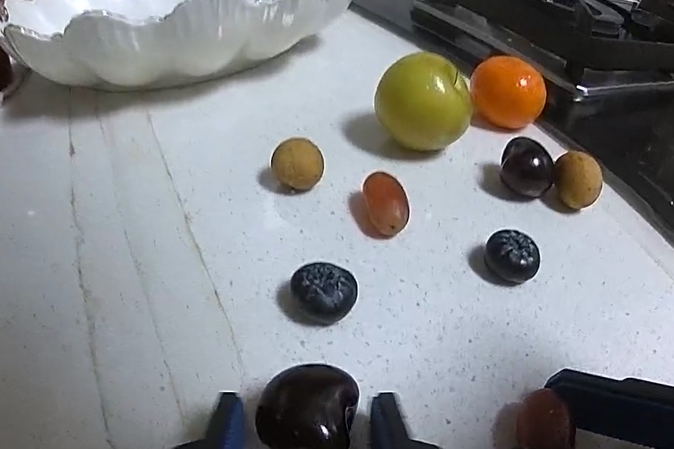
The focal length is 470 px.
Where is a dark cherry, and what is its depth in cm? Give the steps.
Pixel: (304, 413)
Opposite edges: (258, 408), (351, 425)
Span in pixels = √((351 − 258)² + (425 − 408)²) = 95 px
Physical span ≈ 2.4 cm
Depth = focal length × physical span ÷ span in pixels = 470 × 2.4 ÷ 95 = 11.9 cm
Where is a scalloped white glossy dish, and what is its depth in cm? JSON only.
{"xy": [170, 16], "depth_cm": 19.7}
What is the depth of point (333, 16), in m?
0.28
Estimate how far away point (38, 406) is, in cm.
13.5
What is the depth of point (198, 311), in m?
0.16
